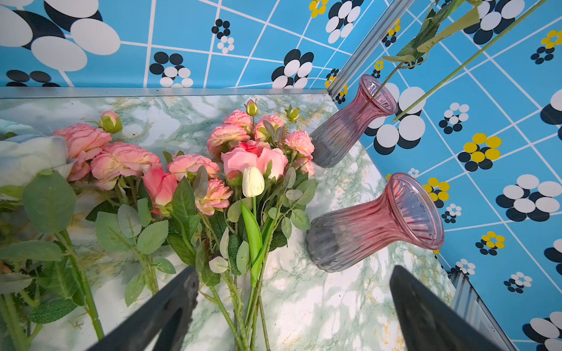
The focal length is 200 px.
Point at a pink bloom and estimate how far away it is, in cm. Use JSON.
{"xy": [215, 201], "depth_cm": 30.2}
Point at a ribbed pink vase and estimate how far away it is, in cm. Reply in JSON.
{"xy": [348, 233], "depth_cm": 31.1}
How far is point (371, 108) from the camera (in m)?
0.389
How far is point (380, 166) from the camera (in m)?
0.742
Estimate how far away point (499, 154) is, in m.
0.505
